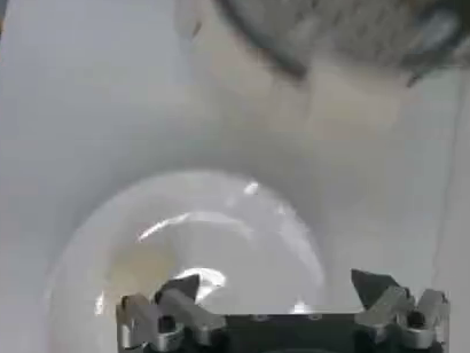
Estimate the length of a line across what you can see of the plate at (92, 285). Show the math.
True span ≈ 28.5 cm
Edges: (51, 326), (296, 213)
Span in the image = √((296 − 51)² + (326 − 213)²) = 270 px
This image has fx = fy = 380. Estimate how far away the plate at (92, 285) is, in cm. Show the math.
Depth = focal length × true span / span in the image = 380 × 28.5 / 270 = 40.1 cm
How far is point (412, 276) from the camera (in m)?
0.531
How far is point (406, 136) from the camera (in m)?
0.531
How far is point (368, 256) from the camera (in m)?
0.508
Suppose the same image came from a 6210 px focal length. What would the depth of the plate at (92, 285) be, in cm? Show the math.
Depth = focal length × true span / span in the image = 6210 × 28.5 / 270 = 655.5 cm
